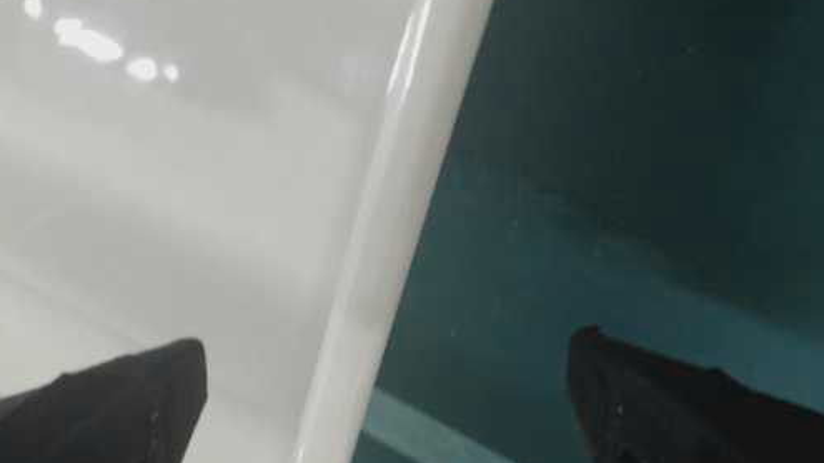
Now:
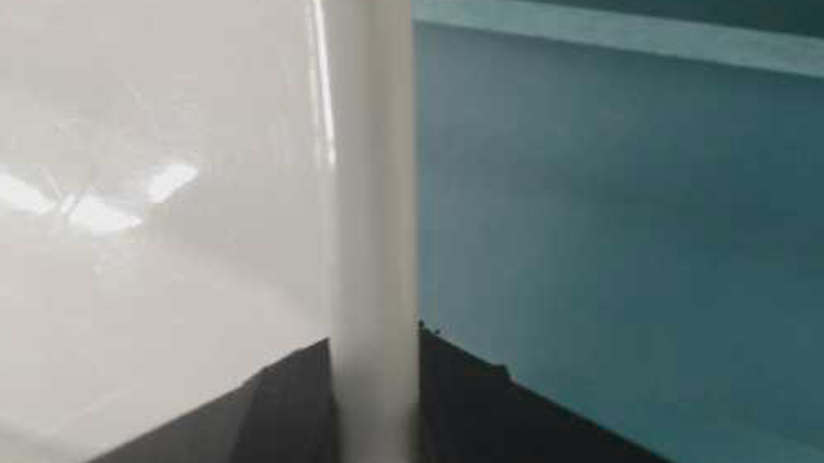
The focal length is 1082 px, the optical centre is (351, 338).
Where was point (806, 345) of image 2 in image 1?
out of view
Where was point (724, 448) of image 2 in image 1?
out of view
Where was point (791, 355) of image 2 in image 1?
out of view
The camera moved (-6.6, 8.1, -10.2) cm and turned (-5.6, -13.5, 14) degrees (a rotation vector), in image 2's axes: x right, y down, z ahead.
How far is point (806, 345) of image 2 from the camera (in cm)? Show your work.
In image 1: out of view, so can't triangulate
Depth by eye ≈ 38.0 cm
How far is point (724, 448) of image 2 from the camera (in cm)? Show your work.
In image 1: out of view, so can't triangulate
Depth by eye ≈ 42.2 cm
